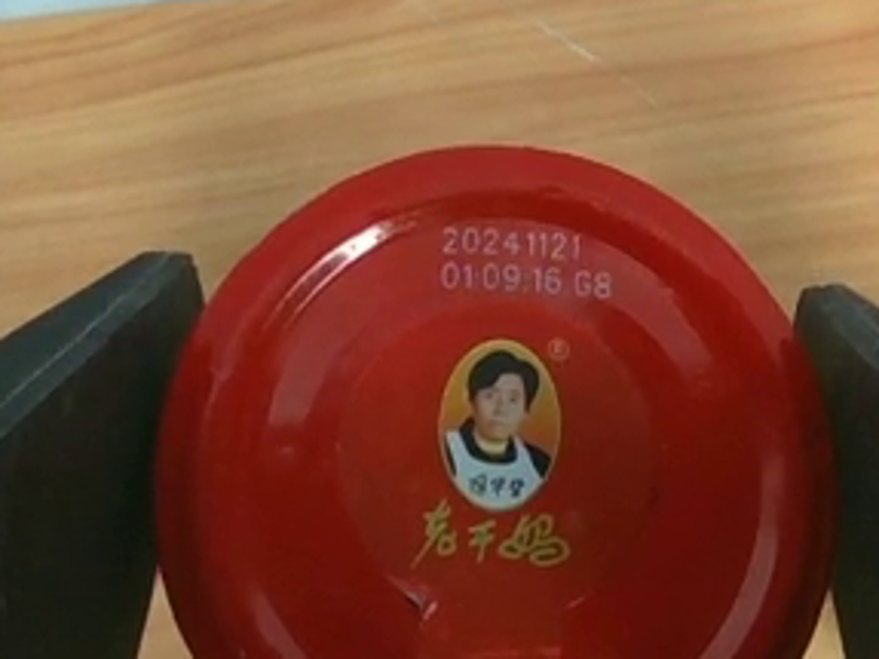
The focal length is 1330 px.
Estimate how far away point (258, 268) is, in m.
0.13
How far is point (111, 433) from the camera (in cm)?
12.1
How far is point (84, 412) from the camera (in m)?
0.11
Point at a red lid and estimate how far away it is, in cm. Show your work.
Pixel: (497, 485)
Endpoints: (160, 498), (831, 498)
Size in pixels = 831 - 160 = 671 px
True size ≈ 6.4 cm
Depth = focal length · true size / size in pixels = 1330 · 6.4 / 671 = 12.7 cm
